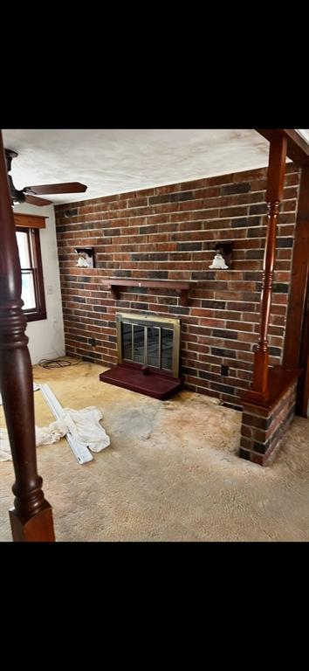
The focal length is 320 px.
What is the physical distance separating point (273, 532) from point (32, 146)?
277 centimetres

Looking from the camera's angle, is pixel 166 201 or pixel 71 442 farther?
pixel 166 201

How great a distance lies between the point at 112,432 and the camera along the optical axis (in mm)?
2705

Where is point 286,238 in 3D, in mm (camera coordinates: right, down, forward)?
(1090, -795, 2607)

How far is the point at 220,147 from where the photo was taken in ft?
7.23

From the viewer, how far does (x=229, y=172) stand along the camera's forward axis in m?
2.81

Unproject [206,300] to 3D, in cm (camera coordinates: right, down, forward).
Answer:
(53, -35, 321)

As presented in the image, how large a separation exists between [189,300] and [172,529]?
7.09ft

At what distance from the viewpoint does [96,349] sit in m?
4.52

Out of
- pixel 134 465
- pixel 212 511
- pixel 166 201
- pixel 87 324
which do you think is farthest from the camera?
pixel 87 324

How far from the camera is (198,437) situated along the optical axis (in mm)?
2615

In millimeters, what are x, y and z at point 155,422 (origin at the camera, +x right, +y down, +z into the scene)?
(12, 786, 2861)

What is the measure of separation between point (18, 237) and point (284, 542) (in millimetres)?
4251

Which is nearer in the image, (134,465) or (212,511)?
(212,511)

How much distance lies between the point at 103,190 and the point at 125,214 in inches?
13.8

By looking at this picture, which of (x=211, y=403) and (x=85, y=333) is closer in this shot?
(x=211, y=403)

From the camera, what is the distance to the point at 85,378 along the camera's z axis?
156 inches

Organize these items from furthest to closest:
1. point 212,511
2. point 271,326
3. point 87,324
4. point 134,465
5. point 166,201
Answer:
point 87,324 > point 166,201 > point 271,326 > point 134,465 > point 212,511

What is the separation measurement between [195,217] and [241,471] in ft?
7.60

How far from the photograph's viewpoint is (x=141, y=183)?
10.7 ft

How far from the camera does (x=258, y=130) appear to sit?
1736mm

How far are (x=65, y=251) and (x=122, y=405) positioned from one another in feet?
8.35

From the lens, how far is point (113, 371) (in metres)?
3.97
